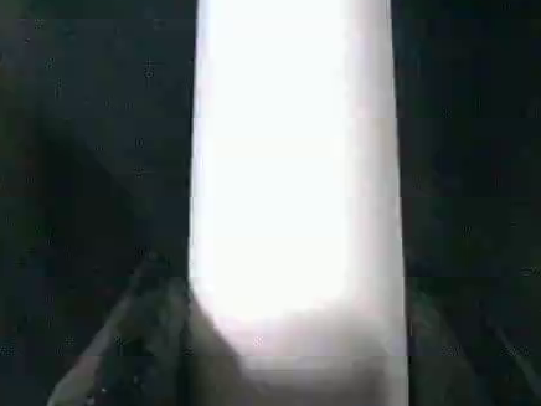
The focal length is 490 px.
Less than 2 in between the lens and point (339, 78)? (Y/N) N
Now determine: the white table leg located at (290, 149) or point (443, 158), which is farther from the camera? point (443, 158)
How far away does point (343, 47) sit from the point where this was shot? roughly 3.7 in
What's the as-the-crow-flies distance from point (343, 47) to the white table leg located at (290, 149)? roughly 0.9 in
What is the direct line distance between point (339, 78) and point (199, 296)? roughly 1.8 in
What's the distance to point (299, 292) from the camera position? roughly 3.2 in
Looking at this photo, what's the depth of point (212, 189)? roughly 3.5 in
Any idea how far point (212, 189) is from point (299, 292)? roughly 0.9 in
